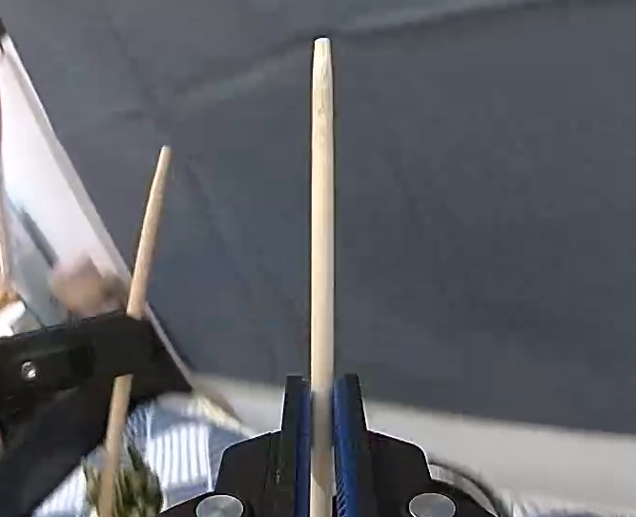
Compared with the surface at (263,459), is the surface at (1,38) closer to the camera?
no
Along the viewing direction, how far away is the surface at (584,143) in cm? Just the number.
26.8
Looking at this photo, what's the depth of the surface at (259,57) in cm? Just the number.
34.9
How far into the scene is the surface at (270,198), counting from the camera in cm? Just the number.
41.9
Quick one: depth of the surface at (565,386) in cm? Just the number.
36.7
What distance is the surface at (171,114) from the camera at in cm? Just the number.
42.8
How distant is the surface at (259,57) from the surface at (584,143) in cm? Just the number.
19.9
